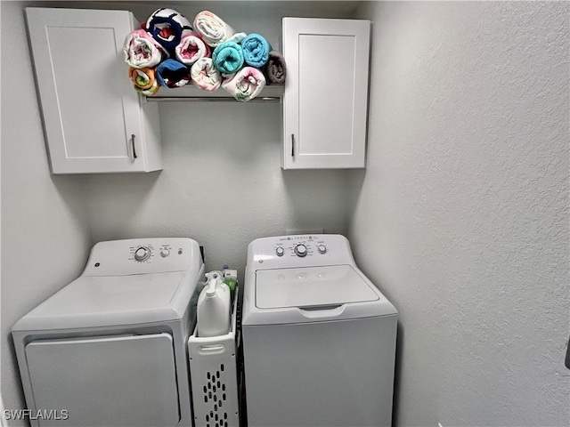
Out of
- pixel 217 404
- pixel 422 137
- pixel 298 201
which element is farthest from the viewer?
pixel 298 201

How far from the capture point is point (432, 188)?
106 cm

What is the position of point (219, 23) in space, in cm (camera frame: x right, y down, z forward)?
(-31, -91, 138)

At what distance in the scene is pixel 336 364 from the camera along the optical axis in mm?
1283

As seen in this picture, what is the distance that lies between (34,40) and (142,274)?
4.05ft

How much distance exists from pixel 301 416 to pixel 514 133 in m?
1.37

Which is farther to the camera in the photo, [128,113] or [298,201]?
[298,201]

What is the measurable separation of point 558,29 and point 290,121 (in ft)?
3.56

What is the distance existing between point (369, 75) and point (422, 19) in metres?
0.50

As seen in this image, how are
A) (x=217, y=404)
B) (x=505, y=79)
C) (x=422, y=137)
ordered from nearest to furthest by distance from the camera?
(x=505, y=79), (x=422, y=137), (x=217, y=404)

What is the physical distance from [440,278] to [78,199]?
6.38ft

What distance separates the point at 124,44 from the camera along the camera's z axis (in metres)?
1.35

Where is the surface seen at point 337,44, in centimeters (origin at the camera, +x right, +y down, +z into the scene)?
(27, -86, 148)

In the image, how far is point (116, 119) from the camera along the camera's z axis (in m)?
1.46

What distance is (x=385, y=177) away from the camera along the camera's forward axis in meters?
1.45

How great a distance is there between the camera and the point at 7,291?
1166 mm

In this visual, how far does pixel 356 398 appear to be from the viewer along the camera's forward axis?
133 cm

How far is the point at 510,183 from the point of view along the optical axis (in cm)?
74

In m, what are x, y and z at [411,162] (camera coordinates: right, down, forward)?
(0.53, -0.21, 1.21)

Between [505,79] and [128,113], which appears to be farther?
[128,113]

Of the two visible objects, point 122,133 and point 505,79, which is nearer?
point 505,79

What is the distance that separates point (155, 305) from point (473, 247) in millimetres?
1218

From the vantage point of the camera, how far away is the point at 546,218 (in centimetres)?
66
